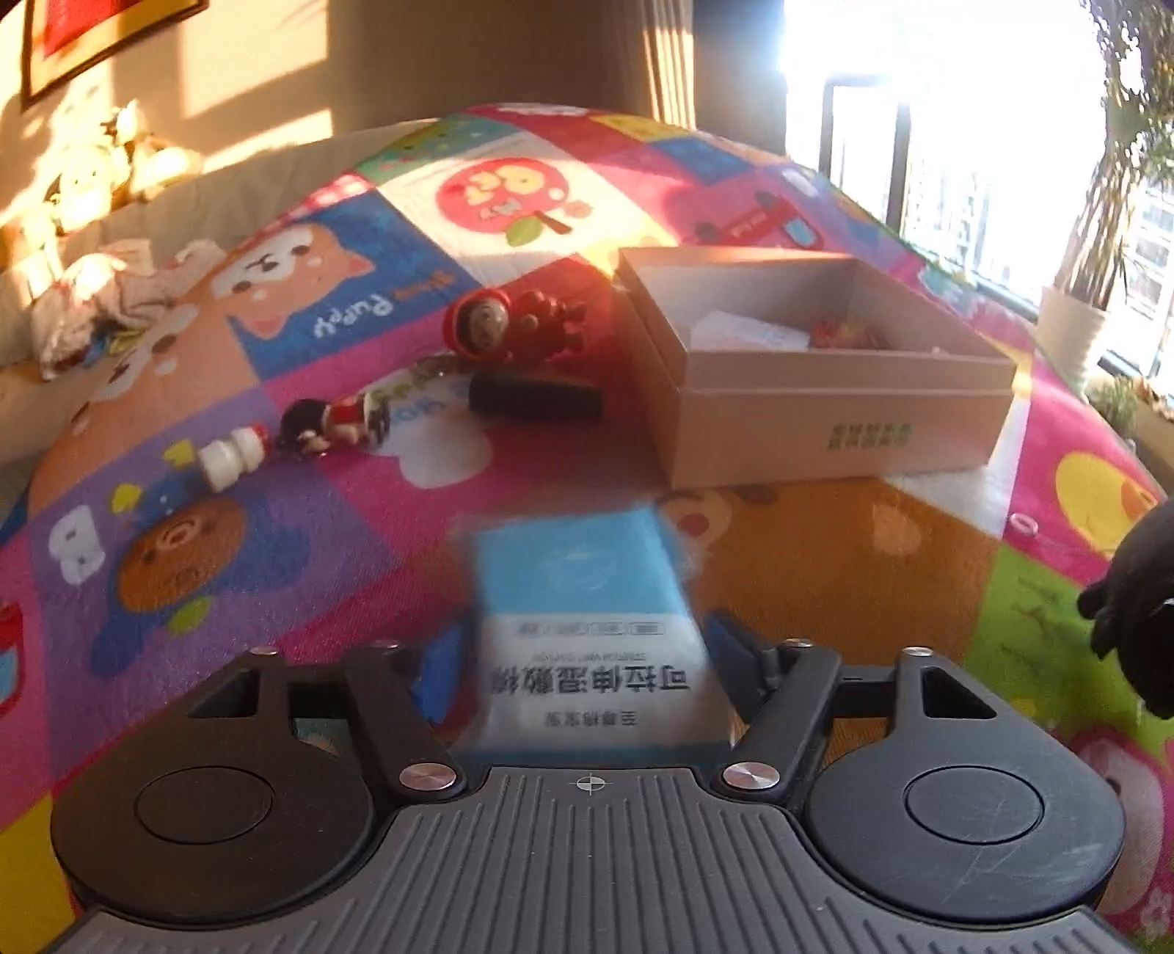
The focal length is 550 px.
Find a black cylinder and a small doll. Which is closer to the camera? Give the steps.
Black cylinder: pixel (536, 397), depth ≈ 30.1 cm
Small doll: pixel (331, 426), depth ≈ 27.1 cm
Depths: 27.1 < 30.1
Answer: small doll
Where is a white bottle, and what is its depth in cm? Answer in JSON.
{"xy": [232, 459], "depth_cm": 25.3}
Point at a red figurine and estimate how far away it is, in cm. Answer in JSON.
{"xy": [507, 323], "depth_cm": 34.2}
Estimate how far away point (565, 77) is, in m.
1.11
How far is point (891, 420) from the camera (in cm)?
23.0
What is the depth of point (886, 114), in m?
2.17
